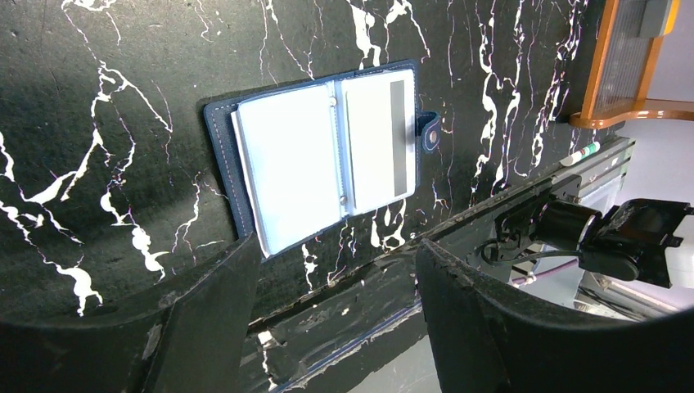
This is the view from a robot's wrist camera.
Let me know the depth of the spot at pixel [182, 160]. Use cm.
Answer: 18.9cm.
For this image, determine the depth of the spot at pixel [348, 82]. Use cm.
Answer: 22.2cm.
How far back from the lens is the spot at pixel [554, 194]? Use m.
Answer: 0.463m.
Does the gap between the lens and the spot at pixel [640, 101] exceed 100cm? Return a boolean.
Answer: False
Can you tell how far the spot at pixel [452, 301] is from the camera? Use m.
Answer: 0.099m.
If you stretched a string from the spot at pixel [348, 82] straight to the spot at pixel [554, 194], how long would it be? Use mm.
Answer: 373mm.
